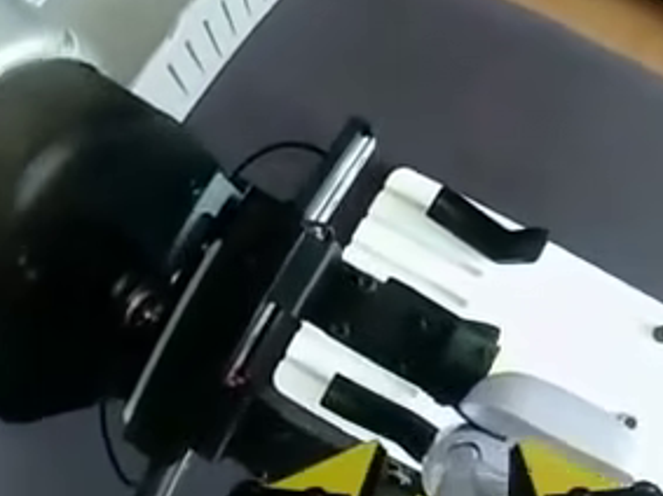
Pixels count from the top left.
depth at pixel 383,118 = 33.0 cm
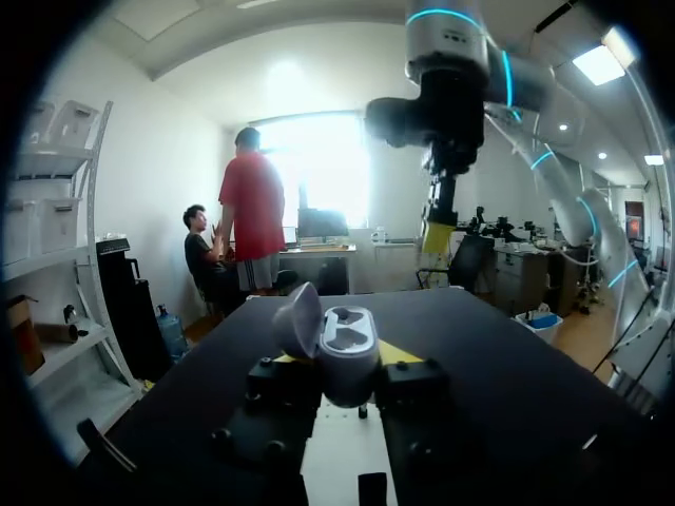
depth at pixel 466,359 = 28.8 cm
